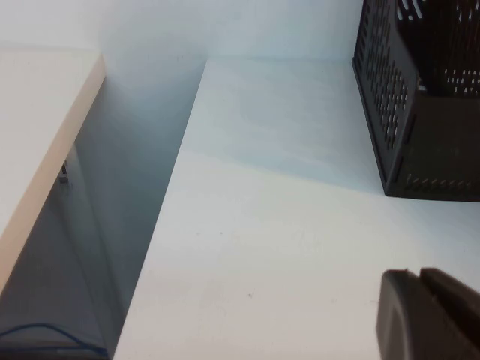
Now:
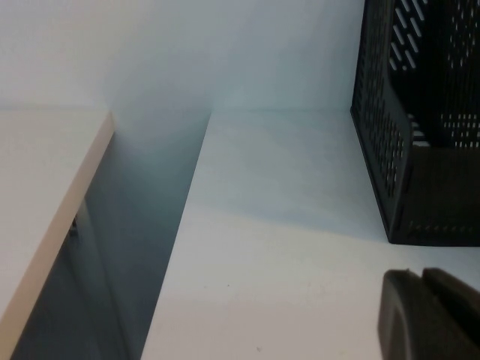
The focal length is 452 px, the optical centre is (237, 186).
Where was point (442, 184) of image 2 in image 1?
[445, 136]
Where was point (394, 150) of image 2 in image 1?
[397, 100]
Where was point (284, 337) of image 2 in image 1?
[275, 284]
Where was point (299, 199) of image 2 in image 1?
[295, 149]
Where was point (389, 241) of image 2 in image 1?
[385, 194]
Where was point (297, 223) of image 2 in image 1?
[292, 174]
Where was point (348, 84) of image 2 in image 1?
[351, 33]
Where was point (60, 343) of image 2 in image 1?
[50, 290]
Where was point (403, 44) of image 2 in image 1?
out of view
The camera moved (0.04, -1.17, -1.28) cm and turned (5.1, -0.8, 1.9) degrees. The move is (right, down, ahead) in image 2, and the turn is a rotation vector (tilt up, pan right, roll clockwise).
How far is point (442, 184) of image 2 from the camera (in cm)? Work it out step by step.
In image 1: (445, 136)
Lens distortion: small
With the camera's turn undone = (445, 136) rotated by (-5.1, 0.8, -1.9) degrees = (450, 169)
Parallax in y = 169 - 184 = -15 px
Pixels from centre = 169 - 186 = -17 px
Depth = (focal length × move down - pixels from centre × move ahead) / parallax = (452 × (-1.17) - (-17) × (-1.28)) / (-15) = (-528.84 - 21.76) / (-15) = -550.6 / (-15) = 36.7 cm
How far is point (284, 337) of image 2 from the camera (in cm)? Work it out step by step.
In image 1: (275, 284)
Lens distortion: small
With the camera's turn undone = (275, 284) rotated by (-5.1, 0.8, -1.9) degrees = (286, 326)
Parallax in y = 326 - 337 = -11 px
Pixels from centre = 326 - 186 = 140 px
Depth = (focal length × move down - pixels from centre × move ahead) / parallax = (452 × (-1.17) - 140 × (-1.28)) / (-11) = (-528.84 - (-179.2)) / (-11) = -349.64 / (-11) = 31.8 cm
